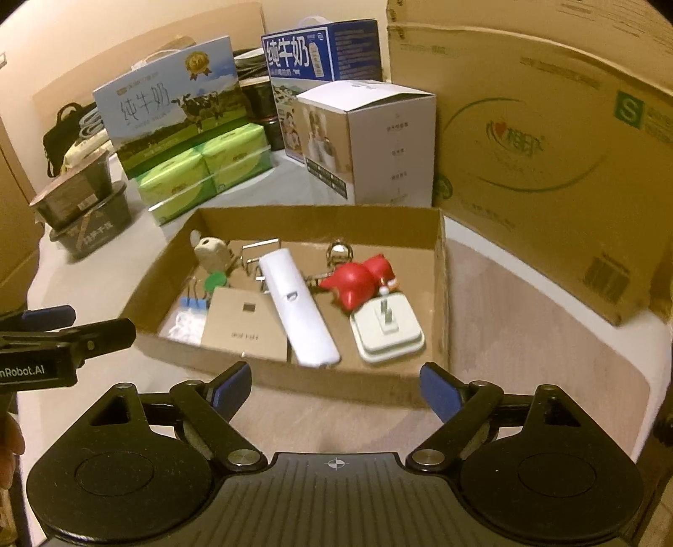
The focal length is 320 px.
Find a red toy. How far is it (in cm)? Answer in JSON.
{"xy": [353, 282], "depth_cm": 30.0}
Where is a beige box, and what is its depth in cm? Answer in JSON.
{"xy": [365, 135], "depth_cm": 30.6}
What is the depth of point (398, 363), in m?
0.29
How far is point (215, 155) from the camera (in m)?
0.51
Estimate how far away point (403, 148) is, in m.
0.34
